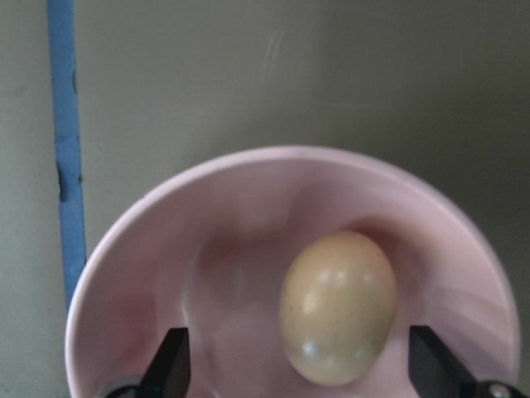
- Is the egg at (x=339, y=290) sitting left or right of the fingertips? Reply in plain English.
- Relative to the gripper, the egg at (x=339, y=290) is on the right.
